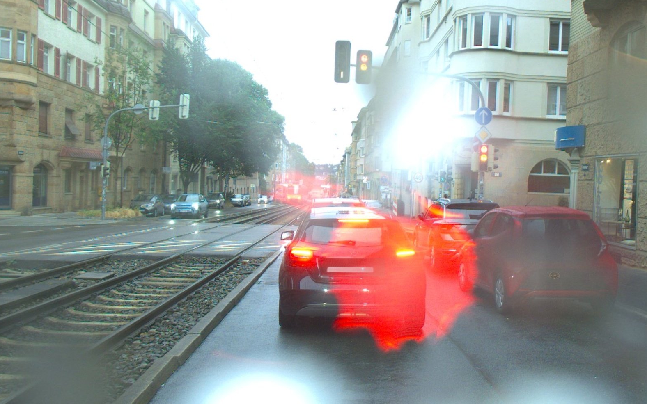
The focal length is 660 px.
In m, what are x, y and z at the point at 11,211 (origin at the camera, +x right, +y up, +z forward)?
(-16.34, -0.49, 35.42)

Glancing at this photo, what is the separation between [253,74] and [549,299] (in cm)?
7296

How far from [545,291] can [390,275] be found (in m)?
2.79

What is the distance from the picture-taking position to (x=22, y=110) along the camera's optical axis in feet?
115

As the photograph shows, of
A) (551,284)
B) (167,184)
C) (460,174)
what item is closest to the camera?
(551,284)

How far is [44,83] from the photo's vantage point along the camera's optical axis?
37.6m

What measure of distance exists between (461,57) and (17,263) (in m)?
25.7

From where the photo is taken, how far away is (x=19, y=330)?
791 centimetres

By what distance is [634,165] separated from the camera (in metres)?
16.1

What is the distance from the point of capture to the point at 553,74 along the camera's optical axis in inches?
1338

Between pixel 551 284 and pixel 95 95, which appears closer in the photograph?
pixel 551 284

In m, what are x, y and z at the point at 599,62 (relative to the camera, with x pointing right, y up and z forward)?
(7.21, 3.49, 17.07)

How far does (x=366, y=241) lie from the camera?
7.61 m

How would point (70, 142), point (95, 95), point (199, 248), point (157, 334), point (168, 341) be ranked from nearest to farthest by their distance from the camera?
1. point (168, 341)
2. point (157, 334)
3. point (199, 248)
4. point (95, 95)
5. point (70, 142)

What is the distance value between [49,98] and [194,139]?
17827 millimetres

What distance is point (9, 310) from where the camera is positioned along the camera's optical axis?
9.06 m

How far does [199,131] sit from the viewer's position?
55.0m

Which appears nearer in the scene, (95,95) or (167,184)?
(95,95)

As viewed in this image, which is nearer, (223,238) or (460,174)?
(223,238)

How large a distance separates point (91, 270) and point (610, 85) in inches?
513

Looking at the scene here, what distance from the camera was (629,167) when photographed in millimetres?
16420

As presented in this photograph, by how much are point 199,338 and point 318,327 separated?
133 centimetres

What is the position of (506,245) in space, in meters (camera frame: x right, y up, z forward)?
(2.58, -0.59, 9.28)
